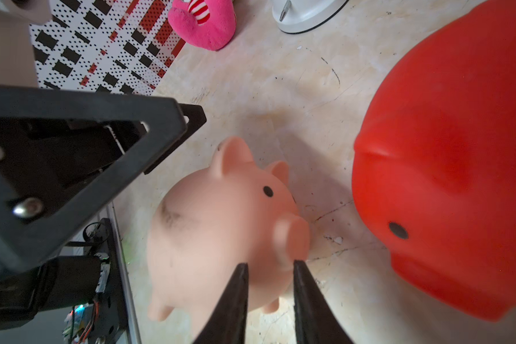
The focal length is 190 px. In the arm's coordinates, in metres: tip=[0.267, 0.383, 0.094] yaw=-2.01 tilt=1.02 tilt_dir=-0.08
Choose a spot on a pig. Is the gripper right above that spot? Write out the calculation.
Pig: at (214, 238)
Where the gripper would land: (270, 278)
Error right in the picture ≈ -0.021 m
Error up in the picture ≈ 0.017 m
Picture right, in the arm's axes = (cos(yaw), sin(yaw)) = (cos(-2.01), sin(-2.01)) = (-0.425, -0.905)
Picture up, in the arm's axes = (-sin(yaw), cos(yaw)) = (0.905, -0.425)
Move = error right * picture right + error up * picture up = -0.021 * (-0.425, -0.905) + 0.017 * (0.905, -0.425) = (0.024, 0.012) m
New position = tip + move = (0.267, 0.383) + (0.024, 0.012) = (0.291, 0.395) m
Distance to move = sqrt(0.024^2 + 0.012^2) = 0.027 m
Lined up (within 0.02 m)? 0.027 >= 0.02, so no
